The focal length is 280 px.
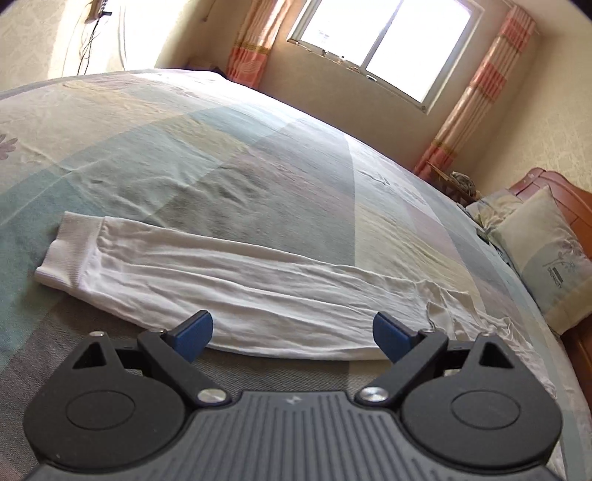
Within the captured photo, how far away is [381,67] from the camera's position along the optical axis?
1.978 meters

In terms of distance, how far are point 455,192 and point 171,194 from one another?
1962 mm

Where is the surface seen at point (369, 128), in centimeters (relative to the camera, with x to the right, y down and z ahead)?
(67.2, -107.1, 220.8)

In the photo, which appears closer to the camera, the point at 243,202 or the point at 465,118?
the point at 243,202

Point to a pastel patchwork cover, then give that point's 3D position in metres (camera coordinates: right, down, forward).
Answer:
(259, 167), at (-0.058, -0.144, 0.462)

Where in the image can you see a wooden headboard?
[562,189]

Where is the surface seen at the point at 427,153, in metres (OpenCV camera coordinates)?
(1.182, -0.850, 2.122)

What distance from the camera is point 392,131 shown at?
2183 mm

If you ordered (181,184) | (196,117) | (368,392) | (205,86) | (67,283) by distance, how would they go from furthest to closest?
(205,86) > (196,117) > (181,184) > (67,283) > (368,392)

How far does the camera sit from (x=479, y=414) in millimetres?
46

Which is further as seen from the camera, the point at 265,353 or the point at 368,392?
the point at 265,353

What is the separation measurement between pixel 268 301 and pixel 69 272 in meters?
0.177

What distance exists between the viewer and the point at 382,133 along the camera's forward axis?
220.4 centimetres

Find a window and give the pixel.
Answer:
(389, 48)

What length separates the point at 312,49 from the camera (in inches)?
76.45

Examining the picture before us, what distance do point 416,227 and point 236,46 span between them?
88.20 inches

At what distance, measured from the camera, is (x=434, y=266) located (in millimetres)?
497

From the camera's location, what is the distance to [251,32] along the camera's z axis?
5.760 feet

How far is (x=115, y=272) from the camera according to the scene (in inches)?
7.47

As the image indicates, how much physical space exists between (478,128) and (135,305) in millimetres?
2766
